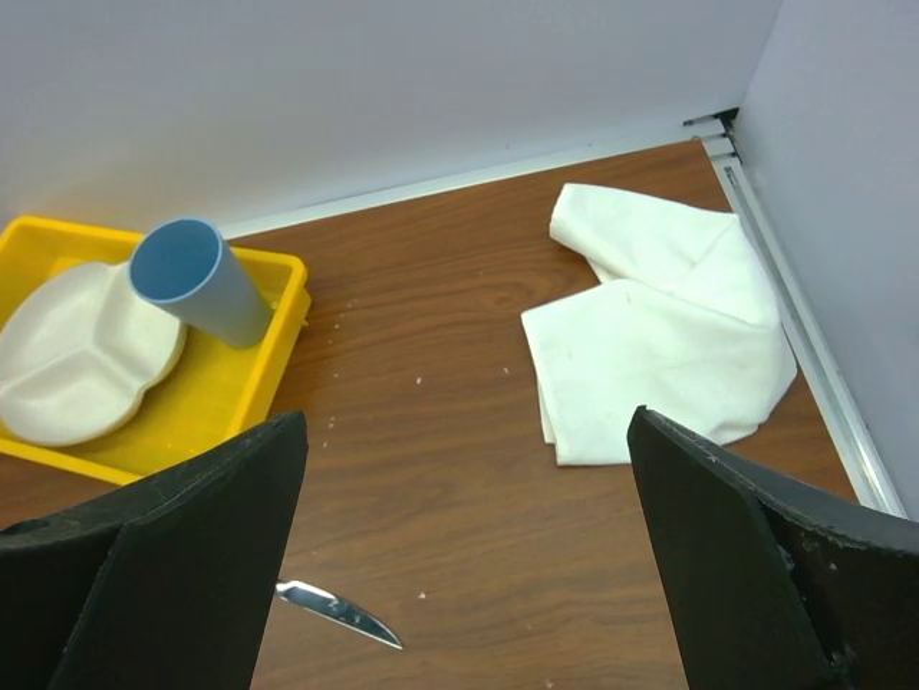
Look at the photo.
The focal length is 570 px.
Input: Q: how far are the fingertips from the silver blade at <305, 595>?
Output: approx. 41.4 centimeters
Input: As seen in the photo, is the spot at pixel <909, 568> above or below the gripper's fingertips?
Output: below
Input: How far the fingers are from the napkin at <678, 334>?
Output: approx. 38.9 centimeters
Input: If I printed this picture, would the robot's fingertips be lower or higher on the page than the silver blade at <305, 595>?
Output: higher
